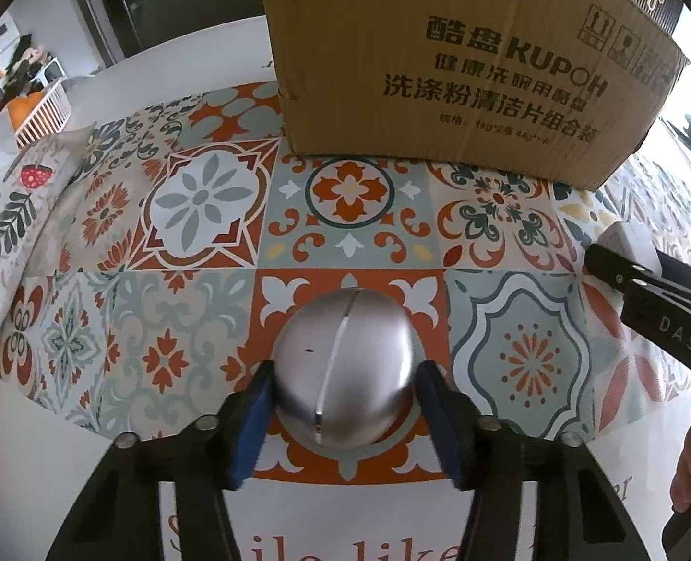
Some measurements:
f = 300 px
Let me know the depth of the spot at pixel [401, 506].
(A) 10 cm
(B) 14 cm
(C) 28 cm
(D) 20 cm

A

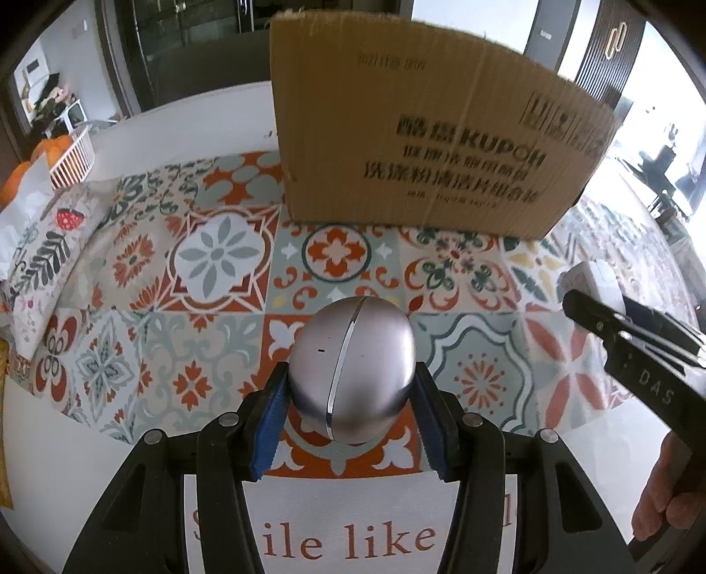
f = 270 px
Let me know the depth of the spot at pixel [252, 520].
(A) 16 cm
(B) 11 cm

B

